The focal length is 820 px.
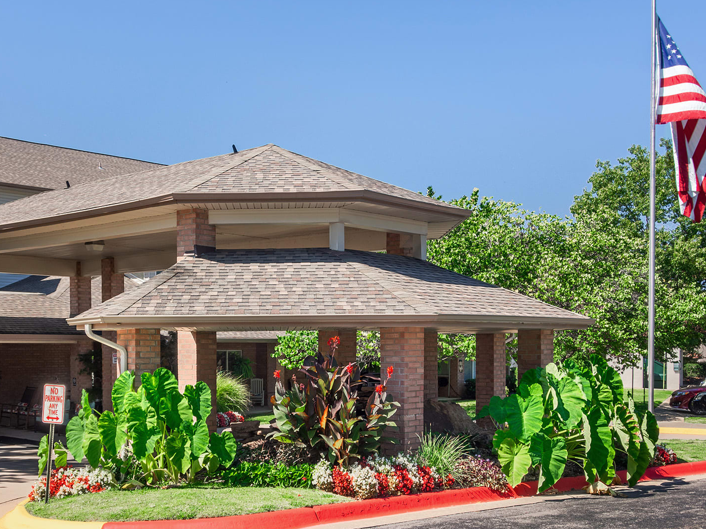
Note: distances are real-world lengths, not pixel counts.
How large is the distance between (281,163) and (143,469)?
7.13 meters

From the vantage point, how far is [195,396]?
39.6 feet

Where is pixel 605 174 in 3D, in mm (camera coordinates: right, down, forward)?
(14360, -5161, 47862)

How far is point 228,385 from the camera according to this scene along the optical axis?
25245 millimetres

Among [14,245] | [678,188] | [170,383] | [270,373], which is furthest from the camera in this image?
[270,373]

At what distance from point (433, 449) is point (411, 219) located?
18.3 feet

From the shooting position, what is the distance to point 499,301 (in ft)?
50.4

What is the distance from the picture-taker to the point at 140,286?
1422cm

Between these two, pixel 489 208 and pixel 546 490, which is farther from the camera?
pixel 489 208

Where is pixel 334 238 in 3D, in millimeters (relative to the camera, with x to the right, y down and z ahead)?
(-345, -496, 15505)

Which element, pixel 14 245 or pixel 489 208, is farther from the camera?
pixel 489 208

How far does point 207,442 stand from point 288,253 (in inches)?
193

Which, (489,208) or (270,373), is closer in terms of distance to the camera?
(489,208)

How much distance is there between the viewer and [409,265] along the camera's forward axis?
1632 cm

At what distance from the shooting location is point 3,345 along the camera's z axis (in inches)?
1081

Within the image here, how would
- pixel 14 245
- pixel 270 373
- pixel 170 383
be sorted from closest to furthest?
1. pixel 170 383
2. pixel 14 245
3. pixel 270 373

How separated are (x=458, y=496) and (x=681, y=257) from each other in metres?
32.1

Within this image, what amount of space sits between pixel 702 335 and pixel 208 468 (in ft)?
118

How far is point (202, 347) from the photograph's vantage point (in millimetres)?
16527

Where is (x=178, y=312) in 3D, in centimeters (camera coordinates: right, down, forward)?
(-275, 75, 1281)

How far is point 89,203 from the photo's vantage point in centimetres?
1672

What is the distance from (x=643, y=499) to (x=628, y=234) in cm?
3012

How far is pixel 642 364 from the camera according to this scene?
54.6m
